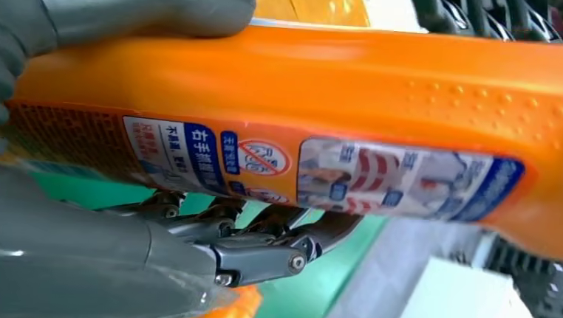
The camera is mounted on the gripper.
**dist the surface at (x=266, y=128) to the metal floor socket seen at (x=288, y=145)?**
Not found

**Is a bottle in the frame?**
Yes

**How far is the surface at (x=233, y=57) from me, looking through this camera?**
107 mm

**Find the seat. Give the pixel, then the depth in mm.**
Not visible

